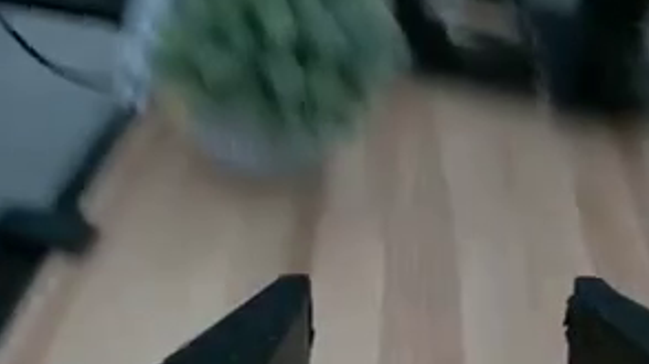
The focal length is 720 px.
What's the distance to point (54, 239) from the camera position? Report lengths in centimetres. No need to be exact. 40
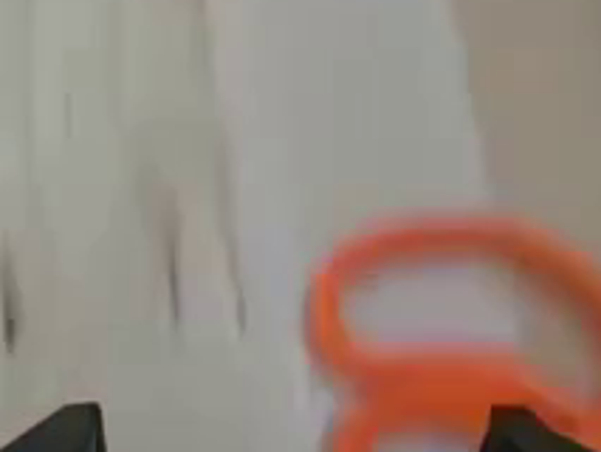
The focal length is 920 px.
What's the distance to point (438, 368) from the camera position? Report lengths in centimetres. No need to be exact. 15
